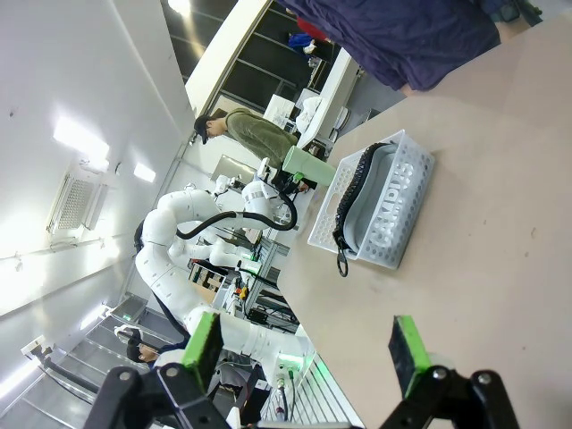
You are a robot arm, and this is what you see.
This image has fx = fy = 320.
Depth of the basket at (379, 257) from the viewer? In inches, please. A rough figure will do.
about 18 in
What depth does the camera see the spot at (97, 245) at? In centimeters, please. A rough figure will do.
about 330 cm
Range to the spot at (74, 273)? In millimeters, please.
about 2855 mm
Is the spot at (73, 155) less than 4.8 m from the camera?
yep
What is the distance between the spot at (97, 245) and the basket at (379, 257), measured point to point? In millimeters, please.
about 3667 mm
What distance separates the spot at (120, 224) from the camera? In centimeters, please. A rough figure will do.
about 377 cm
